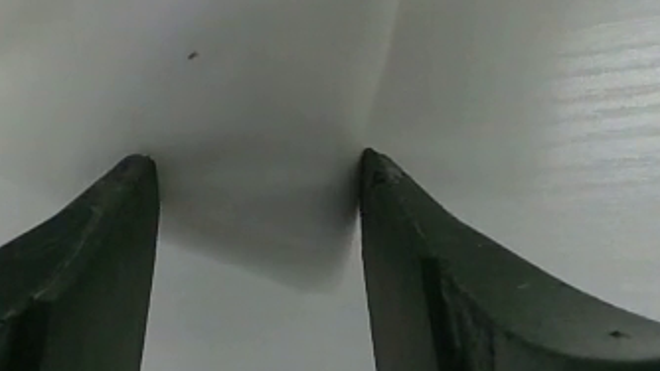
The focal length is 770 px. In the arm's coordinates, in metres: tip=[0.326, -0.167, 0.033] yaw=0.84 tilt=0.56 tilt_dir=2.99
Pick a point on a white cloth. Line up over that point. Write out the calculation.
White cloth: pixel (271, 223)
Spot straight below the gripper: (279, 142)
Gap right in the image: about -0.001 m
Gap up in the image: about -0.021 m
Image right, in the arm's axes = (cos(yaw), sin(yaw)) = (cos(0.84), sin(0.84)) = (0.667, 0.745)
Image up, in the arm's axes = (-sin(yaw), cos(yaw)) = (-0.745, 0.667)
Move = gap right * image right + gap up * image up = -0.001 * (0.667, 0.745) + (-0.021) * (-0.745, 0.667) = (0.015, -0.015) m
New position = tip + move = (0.326, -0.167) + (0.015, -0.015) = (0.341, -0.182) m
Distance to move = sqrt(0.015^2 + (-0.015)^2) = 0.021 m
Already lined up (within 0.02 m)? 0.021 >= 0.02, so no
